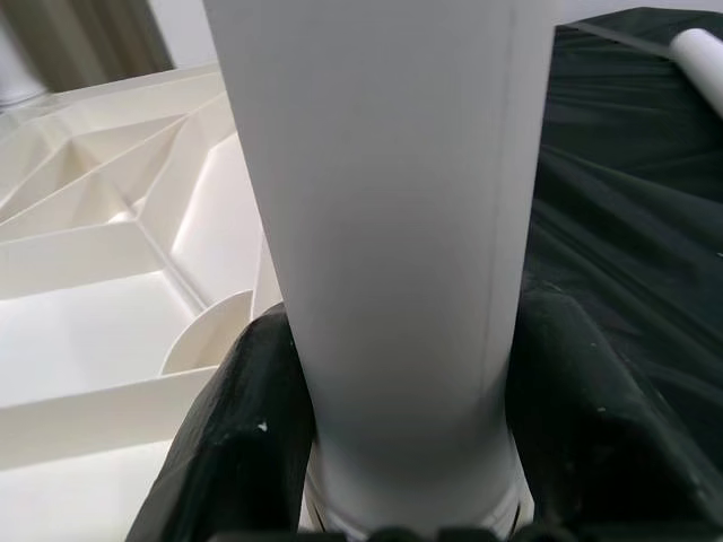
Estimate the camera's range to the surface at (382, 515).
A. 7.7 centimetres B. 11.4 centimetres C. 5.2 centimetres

A.

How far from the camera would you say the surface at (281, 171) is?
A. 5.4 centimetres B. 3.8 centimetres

A.

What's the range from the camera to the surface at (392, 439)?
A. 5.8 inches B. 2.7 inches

B.

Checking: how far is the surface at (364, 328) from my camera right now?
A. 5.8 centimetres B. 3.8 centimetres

A.

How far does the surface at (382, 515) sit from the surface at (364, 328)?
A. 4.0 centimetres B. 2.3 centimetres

A.

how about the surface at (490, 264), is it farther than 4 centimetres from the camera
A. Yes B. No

A.

